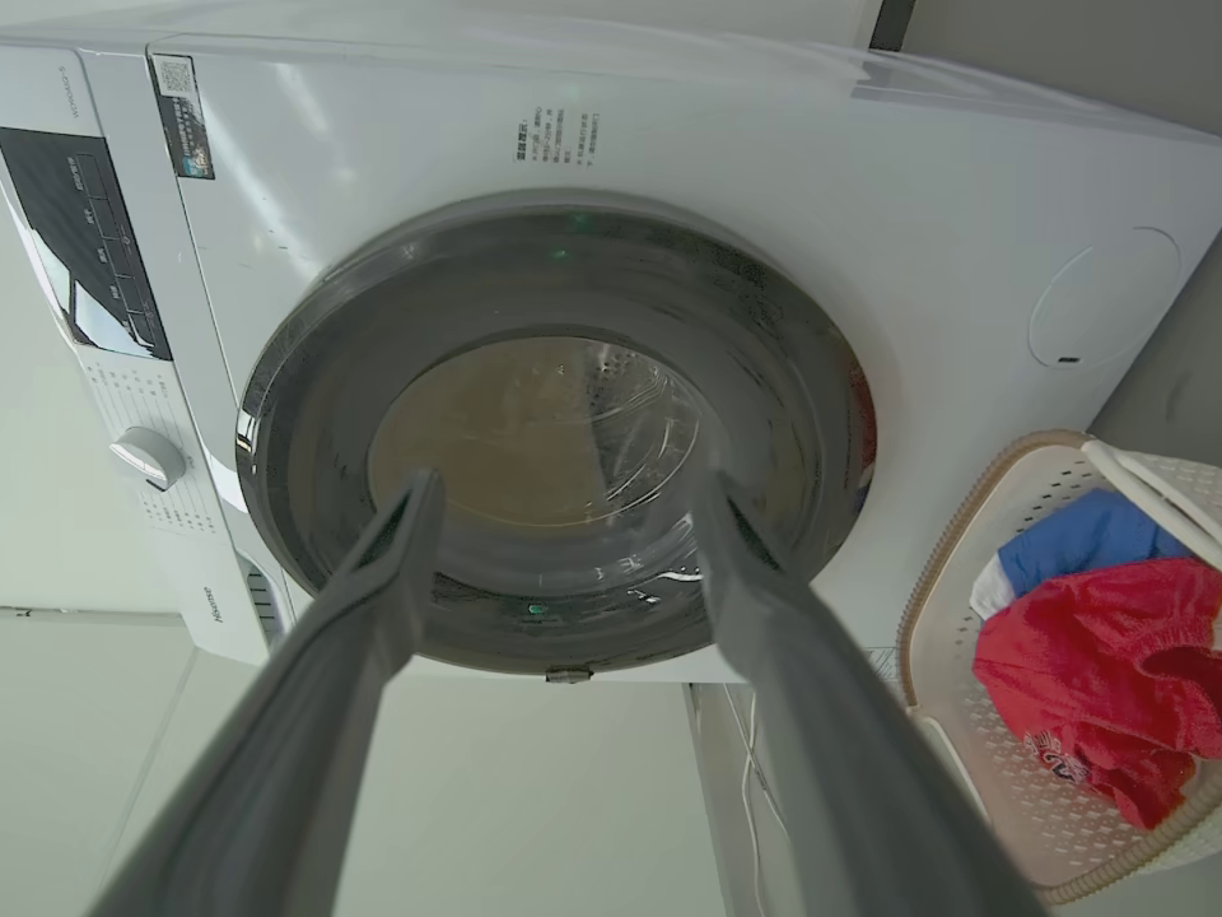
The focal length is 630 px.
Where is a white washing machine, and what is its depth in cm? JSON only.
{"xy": [565, 259], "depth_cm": 36.4}
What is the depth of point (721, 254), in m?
0.36
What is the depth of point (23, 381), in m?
1.08
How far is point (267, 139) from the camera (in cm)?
35.9
